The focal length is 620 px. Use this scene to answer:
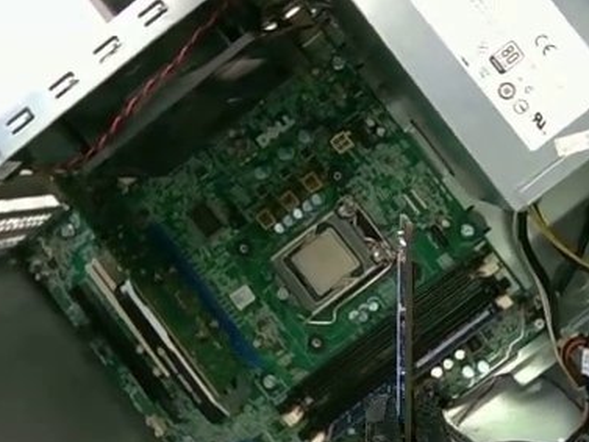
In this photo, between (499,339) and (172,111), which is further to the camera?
(499,339)

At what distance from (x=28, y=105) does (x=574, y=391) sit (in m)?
0.346

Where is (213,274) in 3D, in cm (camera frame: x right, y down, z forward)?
(-5.0, 3.3, 40.3)

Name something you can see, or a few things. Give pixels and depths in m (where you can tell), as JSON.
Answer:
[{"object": "white label", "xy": [516, 64], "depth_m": 0.230}, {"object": "CPU socket", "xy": [319, 266], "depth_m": 0.386}, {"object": "stick", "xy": [400, 344]}]

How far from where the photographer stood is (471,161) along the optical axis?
0.820ft

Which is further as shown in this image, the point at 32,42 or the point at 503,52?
the point at 32,42

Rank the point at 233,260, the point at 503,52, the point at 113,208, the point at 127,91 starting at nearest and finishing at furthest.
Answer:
the point at 503,52
the point at 127,91
the point at 113,208
the point at 233,260

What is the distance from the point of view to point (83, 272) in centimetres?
41.6

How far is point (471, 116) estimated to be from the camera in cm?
23.4

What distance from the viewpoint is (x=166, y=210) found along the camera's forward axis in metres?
0.405

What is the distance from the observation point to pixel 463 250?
377 millimetres

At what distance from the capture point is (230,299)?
0.402m

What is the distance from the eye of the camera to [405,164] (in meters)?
0.379

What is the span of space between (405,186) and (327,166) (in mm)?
50

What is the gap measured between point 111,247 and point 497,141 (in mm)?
209

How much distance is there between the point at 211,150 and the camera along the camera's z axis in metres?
0.398

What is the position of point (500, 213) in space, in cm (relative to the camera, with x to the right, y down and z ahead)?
(13.0, -0.5, 38.0)

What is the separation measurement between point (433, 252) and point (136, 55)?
0.218 meters
